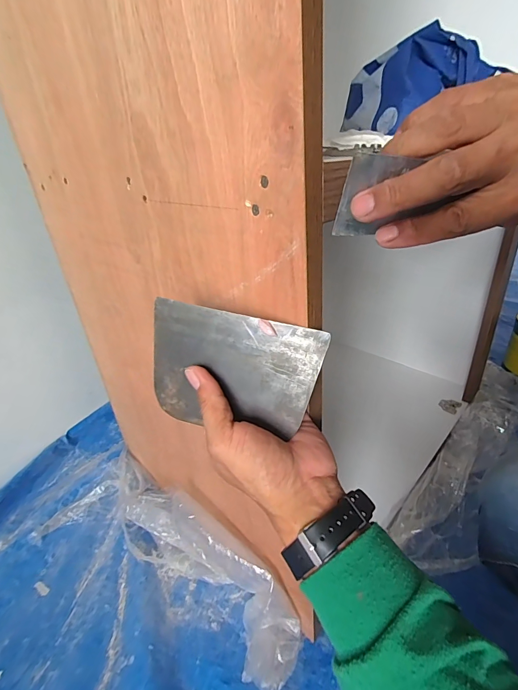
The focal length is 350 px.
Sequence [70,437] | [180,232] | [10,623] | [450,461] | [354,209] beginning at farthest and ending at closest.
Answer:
[70,437], [450,461], [10,623], [180,232], [354,209]

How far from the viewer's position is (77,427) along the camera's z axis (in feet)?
2.944

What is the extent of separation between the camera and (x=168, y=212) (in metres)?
0.343

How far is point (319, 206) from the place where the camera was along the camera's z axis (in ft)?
0.779

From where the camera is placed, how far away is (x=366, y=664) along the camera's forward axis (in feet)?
0.621

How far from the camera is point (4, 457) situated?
30.13 inches

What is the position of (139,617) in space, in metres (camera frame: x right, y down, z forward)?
(-0.187, 0.435, 0.580)

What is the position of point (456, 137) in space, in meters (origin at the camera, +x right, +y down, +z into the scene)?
(0.108, -0.113, 0.183)

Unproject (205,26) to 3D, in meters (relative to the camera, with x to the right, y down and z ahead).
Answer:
(-0.033, -0.203, 0.227)

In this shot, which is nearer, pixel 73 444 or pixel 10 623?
pixel 10 623

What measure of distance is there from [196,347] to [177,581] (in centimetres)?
54.2

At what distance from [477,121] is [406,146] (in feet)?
0.120

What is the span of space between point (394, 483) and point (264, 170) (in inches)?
28.55

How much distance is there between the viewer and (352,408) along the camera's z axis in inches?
37.14

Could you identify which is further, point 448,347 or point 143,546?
point 448,347

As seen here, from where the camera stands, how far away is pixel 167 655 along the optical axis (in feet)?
1.759

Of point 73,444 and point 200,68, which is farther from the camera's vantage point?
point 73,444

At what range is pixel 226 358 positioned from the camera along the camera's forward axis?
0.290 m

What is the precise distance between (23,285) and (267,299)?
0.673m

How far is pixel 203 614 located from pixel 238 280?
1.896 ft

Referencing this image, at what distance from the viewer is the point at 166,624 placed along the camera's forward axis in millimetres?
572

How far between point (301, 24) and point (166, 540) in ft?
2.490

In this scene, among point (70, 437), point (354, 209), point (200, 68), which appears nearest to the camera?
point (354, 209)
